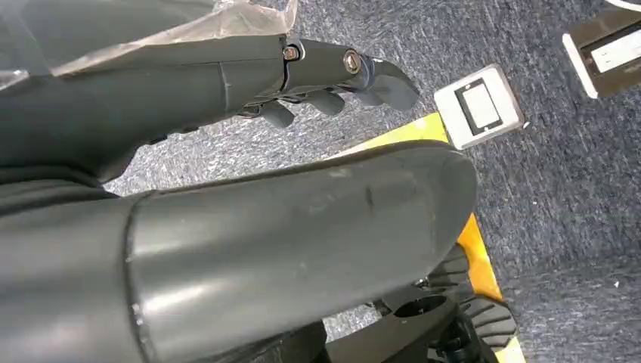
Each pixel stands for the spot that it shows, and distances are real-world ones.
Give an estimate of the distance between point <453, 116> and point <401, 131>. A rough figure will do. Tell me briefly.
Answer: Somewhere around 84 millimetres.
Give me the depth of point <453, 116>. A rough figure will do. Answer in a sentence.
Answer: Point <453, 116> sits about 510 millimetres away.
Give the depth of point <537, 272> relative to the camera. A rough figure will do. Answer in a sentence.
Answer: That's 502 millimetres.
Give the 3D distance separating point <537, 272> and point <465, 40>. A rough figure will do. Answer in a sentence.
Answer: My estimate is 373 millimetres.
